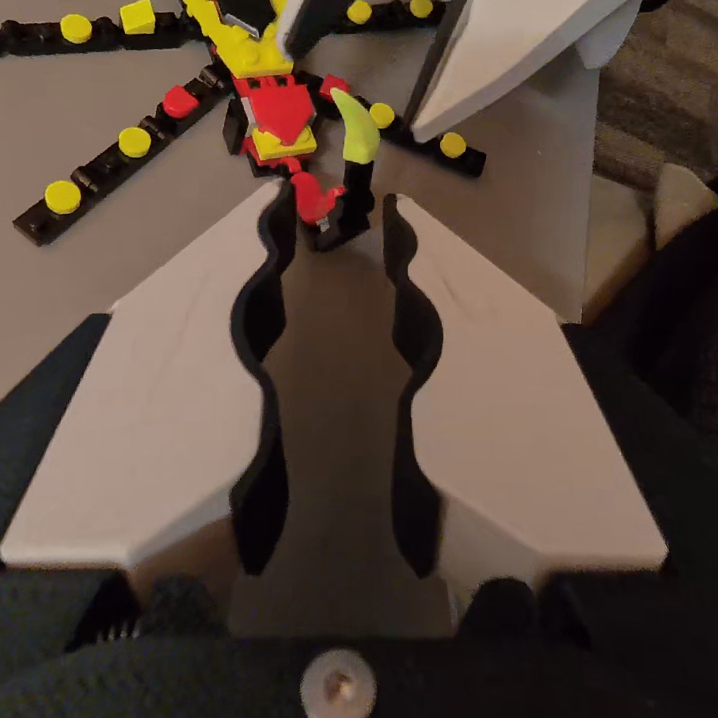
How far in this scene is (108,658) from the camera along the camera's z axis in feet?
0.184

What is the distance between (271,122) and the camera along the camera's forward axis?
6.35 inches

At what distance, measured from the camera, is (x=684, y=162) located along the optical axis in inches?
50.54

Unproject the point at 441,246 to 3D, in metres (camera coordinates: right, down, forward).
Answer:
(0.014, -0.021, 0.110)

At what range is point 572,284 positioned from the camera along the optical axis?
204 mm

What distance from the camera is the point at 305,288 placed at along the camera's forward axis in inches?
6.85

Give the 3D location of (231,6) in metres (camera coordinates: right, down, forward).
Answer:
(-0.035, -0.098, 0.161)

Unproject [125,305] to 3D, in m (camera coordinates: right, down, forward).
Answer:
(-0.036, -0.009, 0.097)

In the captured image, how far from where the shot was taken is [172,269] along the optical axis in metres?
0.104

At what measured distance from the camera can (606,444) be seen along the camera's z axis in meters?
0.079

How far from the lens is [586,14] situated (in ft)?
0.340

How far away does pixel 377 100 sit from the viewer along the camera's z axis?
19.7 cm
